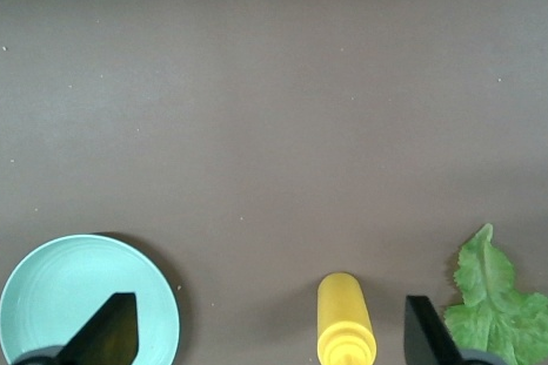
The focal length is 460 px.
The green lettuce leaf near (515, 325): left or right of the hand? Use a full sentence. With respect to the fingers, the green lettuce leaf near (515, 325) is located on the right.
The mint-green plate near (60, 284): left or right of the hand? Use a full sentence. With respect to the fingers, the mint-green plate near (60, 284) is located on the left.
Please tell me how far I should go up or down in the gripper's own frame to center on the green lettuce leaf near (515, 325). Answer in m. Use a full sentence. For the arm to point straight at the green lettuce leaf near (515, 325), its up/down shift in the tool frame is 0.18m down.
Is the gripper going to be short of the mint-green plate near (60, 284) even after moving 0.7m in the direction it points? No.
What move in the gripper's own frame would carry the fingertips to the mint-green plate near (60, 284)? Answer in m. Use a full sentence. The hand-frame displacement from the fingertips to the mint-green plate near (60, 284) is 0.26m left, 0.14m down and 0.33m forward.
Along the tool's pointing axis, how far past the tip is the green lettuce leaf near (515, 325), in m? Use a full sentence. Along the tool axis, the green lettuce leaf near (515, 325) sits beyond the tool tip by 0.30m.
